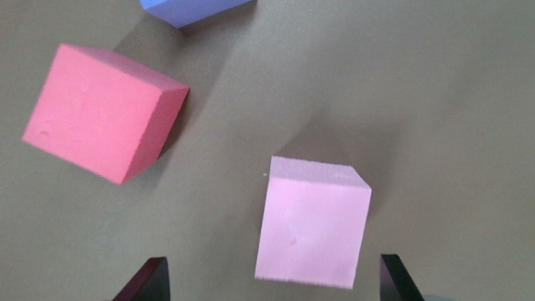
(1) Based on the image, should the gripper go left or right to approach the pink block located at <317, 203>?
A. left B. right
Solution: B. right
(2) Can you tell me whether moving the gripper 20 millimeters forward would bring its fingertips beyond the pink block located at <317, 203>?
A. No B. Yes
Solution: A. No
